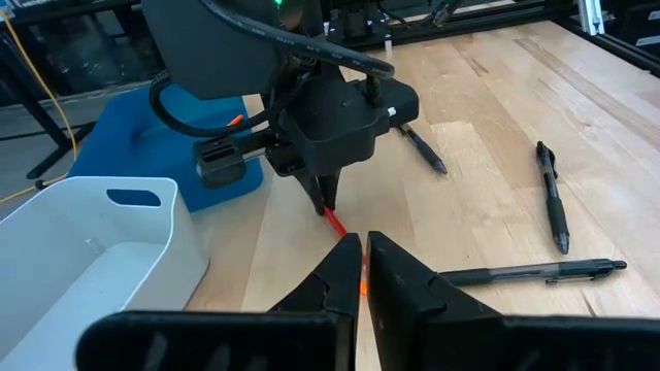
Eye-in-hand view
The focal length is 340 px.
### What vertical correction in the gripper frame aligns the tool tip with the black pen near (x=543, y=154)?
22 mm down.

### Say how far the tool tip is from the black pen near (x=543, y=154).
Around 290 mm.

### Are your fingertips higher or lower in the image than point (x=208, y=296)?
Higher.

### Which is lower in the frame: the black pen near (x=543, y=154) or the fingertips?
The fingertips.

